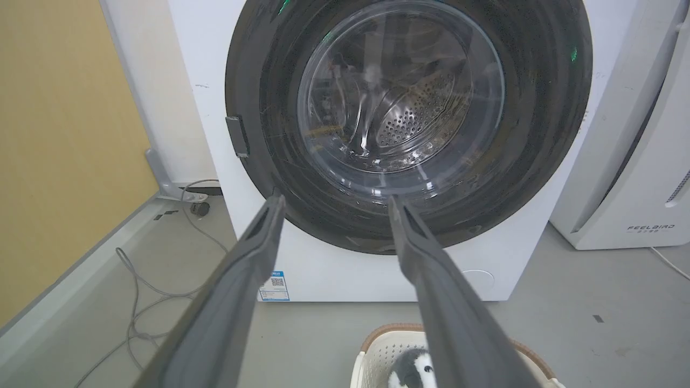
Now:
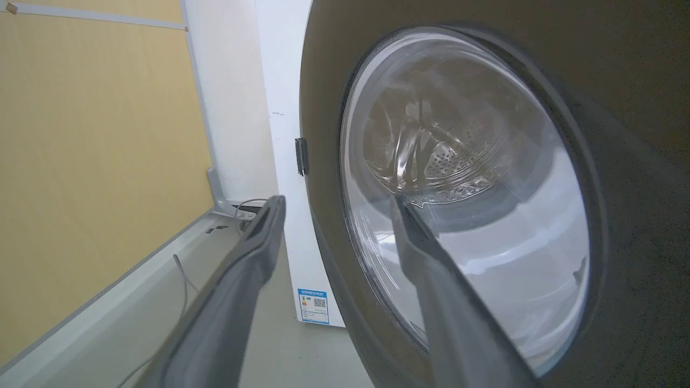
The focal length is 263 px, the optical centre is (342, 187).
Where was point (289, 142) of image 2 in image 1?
[219, 119]
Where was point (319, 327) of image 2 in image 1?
[280, 305]
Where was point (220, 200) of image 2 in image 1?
[165, 183]
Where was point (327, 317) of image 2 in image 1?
[287, 294]
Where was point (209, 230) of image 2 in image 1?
[157, 217]
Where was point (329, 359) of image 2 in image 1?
[292, 335]
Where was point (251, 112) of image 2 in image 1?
[187, 84]
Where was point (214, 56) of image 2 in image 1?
[135, 19]
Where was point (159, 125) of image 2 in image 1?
[77, 105]
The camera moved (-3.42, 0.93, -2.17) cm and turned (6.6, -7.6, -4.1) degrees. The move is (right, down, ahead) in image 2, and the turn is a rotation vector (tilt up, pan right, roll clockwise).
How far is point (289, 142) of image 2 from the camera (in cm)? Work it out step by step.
Same point in image 1: (219, 119)
Lens distortion: small
Corrected for the turn = (219, 119) rotated by (-6.6, 7.6, 4.1) degrees = (265, 146)
Shift in x = 265 - 289 = -24 px
Pixels from centre = 265 - 342 = -77 px
Depth = (focal length * move right - pixels from centre * move ahead) / shift = (263 * (-3.42) - (-77) * (-2.17)) / (-24) = (-899.46 - 167.09) / (-24) = -1066.55 / (-24) = 44.4 cm
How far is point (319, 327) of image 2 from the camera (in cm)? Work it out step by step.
Same point in image 1: (280, 305)
Lens distortion: small
Corrected for the turn = (280, 305) rotated by (-6.6, 7.6, 4.1) degrees = (304, 336)
Shift in x = 304 - 319 = -15 px
Pixels from centre = 304 - 342 = -38 px
Depth = (focal length * move right - pixels from centre * move ahead) / shift = (263 * (-3.42) - (-38) * (-2.17)) / (-15) = (-899.46 - 82.46) / (-15) = -981.92 / (-15) = 65.5 cm
